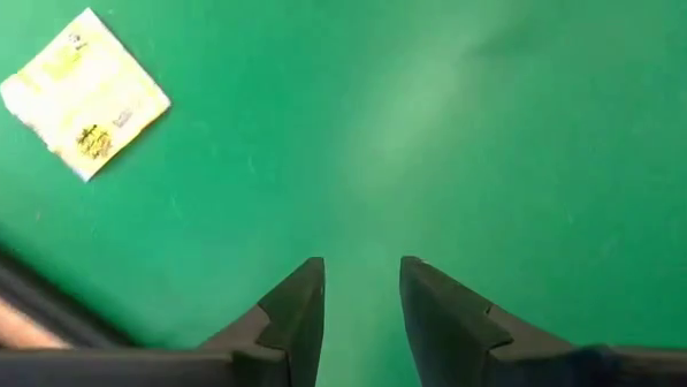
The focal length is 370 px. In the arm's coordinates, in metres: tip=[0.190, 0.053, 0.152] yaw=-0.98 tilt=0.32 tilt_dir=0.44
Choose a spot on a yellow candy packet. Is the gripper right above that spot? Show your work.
Yellow candy packet: at (83, 96)
Where the gripper would land: (336, 229)
Gap right in the picture ~ -0.172 m
Gap up in the picture ~ 0.092 m
Picture right, in the arm's axes = (cos(yaw), sin(yaw)) = (cos(-0.98), sin(-0.98)) = (0.557, -0.830)
Picture up, in the arm's axes = (-sin(yaw), cos(yaw)) = (0.830, 0.557)
Move = gap right * picture right + gap up * picture up = -0.172 * (0.557, -0.830) + 0.092 * (0.830, 0.557) = (-0.019, 0.194) m
Target = tip + move = (0.190, 0.053) + (-0.019, 0.194) = (0.171, 0.247) m
Length of the move = sqrt((-0.019)**2 + 0.194**2) = 0.195 m
Lined up (within 0.02 m)? 0.195 >= 0.02, so no
